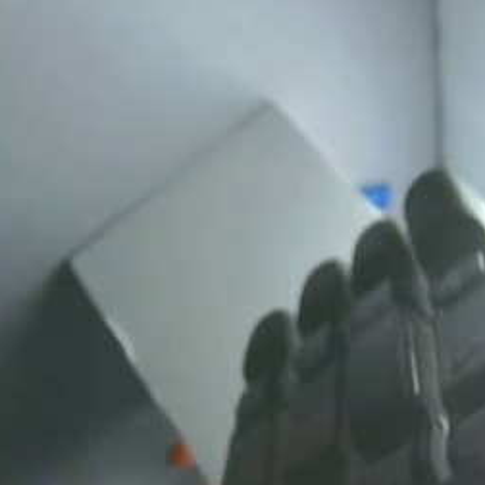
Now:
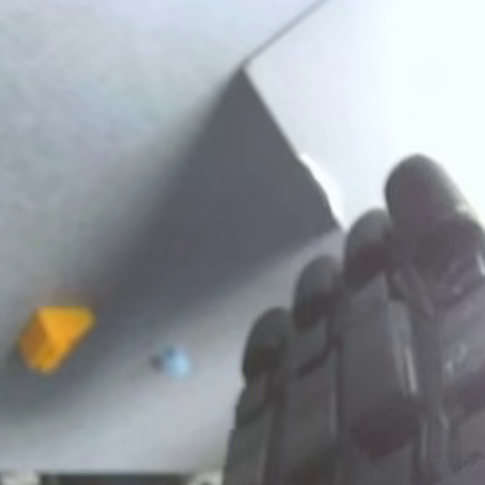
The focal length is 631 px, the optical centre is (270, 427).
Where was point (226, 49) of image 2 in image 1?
[49, 251]
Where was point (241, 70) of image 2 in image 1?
[66, 263]
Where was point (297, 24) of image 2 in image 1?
[102, 234]
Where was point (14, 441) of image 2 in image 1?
out of view
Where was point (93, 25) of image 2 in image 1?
out of view
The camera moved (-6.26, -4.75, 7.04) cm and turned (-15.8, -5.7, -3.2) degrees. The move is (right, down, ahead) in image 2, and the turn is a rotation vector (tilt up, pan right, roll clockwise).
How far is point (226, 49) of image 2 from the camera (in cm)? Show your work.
Same point in image 1: (49, 251)
Lens distortion: small
Without the rotation = (49, 251) rotated by (15.8, 5.7, 3.2) degrees = (110, 39)
Parallax in x = 110 − 226 = -116 px
Pixels from centre = 110 − 270 = -160 px
Depth = (focal length × move right − pixels from centre × move ahead) / parallax = (631 × (-6.26) − (-160) × 7.04) / (-116) = (-3950.06 − (-1126.4)) / (-116) = -2823.66 / (-116) = 24.3 cm
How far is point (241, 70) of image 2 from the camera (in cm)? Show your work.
Same point in image 1: (66, 263)
Lens distortion: small
Without the rotation = (66, 263) rotated by (15.8, 5.7, 3.2) degrees = (129, 54)
Parallax in x = 129 − 241 = -112 px
Pixels from centre = 129 − 270 = -141 px
Depth = (focal length × move right − pixels from centre × move ahead) / parallax = (631 × (-6.26) − (-141) × 7.04) / (-112) = (-3950.06 − (-992.64)) / (-112) = -2957.42 / (-112) = 26.4 cm
